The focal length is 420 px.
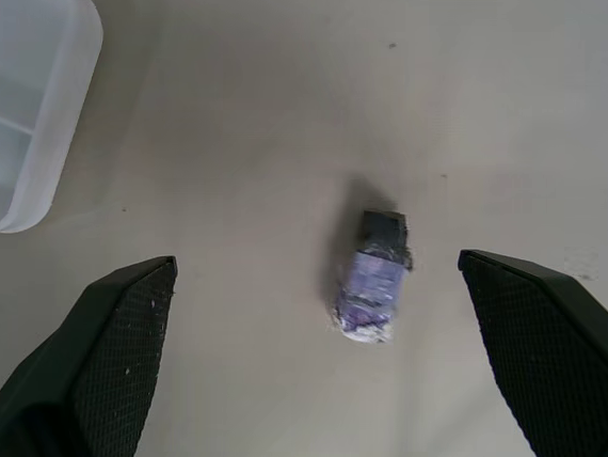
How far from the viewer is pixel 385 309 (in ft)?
0.457

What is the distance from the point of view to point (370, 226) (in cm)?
14.0

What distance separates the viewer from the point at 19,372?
5.7cm

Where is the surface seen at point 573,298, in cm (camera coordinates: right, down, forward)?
(4.5, 1.2, 7.2)

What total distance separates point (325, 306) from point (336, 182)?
0.046 m

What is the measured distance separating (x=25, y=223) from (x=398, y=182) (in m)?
0.127

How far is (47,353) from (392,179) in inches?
4.68

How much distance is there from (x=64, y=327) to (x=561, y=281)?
0.084 meters

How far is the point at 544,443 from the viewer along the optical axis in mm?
73

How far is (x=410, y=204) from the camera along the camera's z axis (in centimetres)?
15.1

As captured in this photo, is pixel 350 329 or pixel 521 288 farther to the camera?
pixel 350 329

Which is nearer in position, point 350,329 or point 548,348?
point 548,348

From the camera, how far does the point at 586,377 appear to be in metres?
0.065

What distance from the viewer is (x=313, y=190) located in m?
0.150

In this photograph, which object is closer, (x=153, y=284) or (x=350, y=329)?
(x=153, y=284)

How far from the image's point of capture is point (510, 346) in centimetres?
8.4

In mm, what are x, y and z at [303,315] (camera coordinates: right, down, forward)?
(0, 32, 154)

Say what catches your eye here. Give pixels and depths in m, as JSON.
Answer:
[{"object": "small grey cylinder", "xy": [371, 282], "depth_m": 0.138}]
